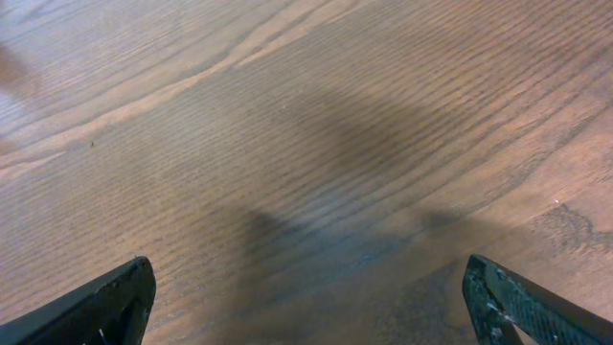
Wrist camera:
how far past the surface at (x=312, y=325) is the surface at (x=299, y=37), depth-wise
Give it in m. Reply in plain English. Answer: The difference in camera distance, the surface at (x=299, y=37) minus the surface at (x=312, y=325), is 0.095 m.
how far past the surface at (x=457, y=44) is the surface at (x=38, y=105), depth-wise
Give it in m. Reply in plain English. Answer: The difference in camera distance, the surface at (x=38, y=105) minus the surface at (x=457, y=44), is 0.069 m.
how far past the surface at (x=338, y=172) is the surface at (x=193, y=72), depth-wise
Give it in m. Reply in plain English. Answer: The difference in camera distance, the surface at (x=193, y=72) minus the surface at (x=338, y=172), is 0.069 m.
